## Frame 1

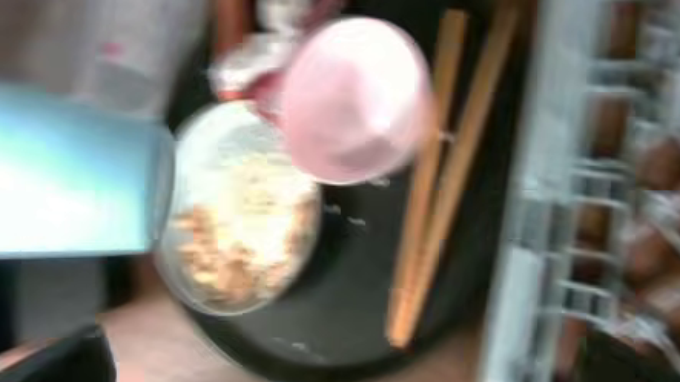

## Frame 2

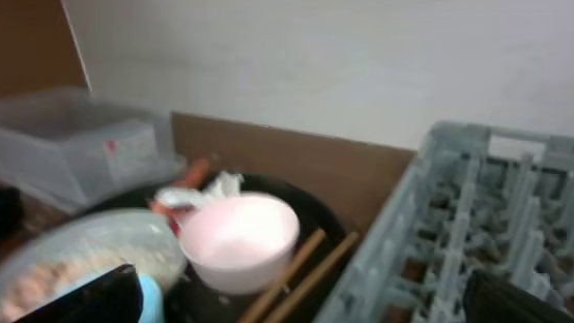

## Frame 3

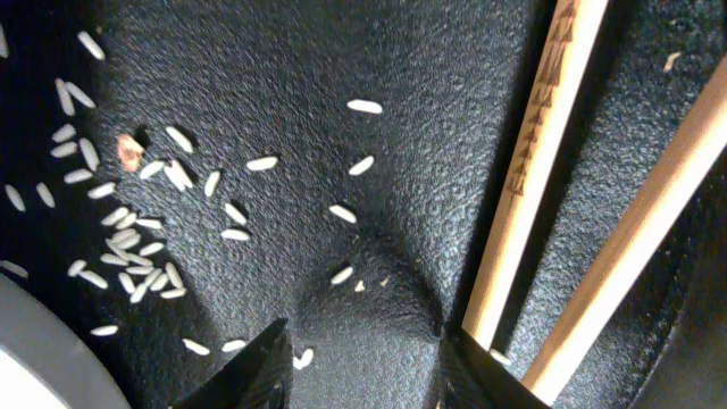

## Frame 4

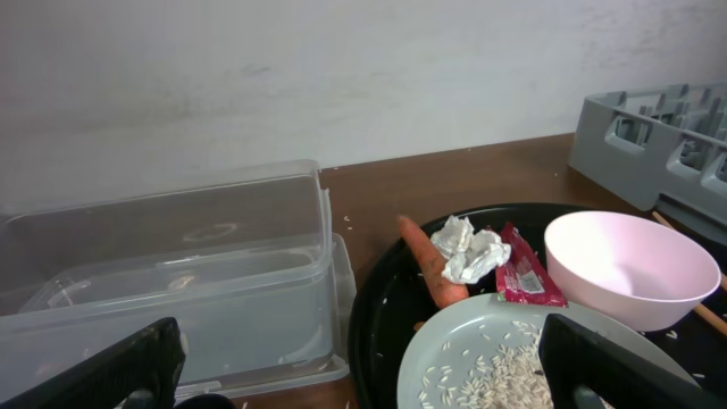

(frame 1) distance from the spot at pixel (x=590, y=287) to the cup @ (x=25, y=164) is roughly 29.6 centimetres
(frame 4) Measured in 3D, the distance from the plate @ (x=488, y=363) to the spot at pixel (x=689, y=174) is 31.6 centimetres.
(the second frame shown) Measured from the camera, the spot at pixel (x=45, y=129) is 69.6 centimetres away.
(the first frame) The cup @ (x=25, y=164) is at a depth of 21.1 centimetres.
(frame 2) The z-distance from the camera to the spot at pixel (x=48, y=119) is 69.7 centimetres.
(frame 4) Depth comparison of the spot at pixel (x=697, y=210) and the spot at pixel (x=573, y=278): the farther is the spot at pixel (x=697, y=210).
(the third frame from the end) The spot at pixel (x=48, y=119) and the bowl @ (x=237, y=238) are 55.3 centimetres apart.
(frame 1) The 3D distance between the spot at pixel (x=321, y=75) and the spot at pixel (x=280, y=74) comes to 4.1 centimetres.
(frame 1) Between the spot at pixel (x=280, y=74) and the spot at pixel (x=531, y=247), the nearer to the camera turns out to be the spot at pixel (x=531, y=247).
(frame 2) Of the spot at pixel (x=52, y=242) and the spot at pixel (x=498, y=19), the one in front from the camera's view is the spot at pixel (x=52, y=242).
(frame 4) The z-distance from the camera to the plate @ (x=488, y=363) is 27.2 centimetres.
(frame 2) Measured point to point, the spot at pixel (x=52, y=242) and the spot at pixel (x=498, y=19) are 66.9 centimetres apart.
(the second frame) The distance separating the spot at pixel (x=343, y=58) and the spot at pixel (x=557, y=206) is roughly 40.5 centimetres.
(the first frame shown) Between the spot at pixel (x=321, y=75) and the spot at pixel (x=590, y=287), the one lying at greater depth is the spot at pixel (x=321, y=75).
